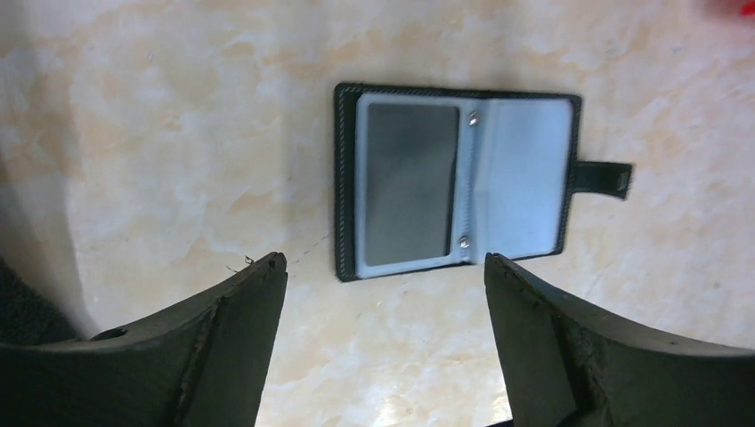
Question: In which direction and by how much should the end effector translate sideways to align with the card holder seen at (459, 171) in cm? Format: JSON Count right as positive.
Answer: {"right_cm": 4.2}

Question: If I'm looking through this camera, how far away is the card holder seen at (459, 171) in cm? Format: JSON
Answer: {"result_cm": 21.4}

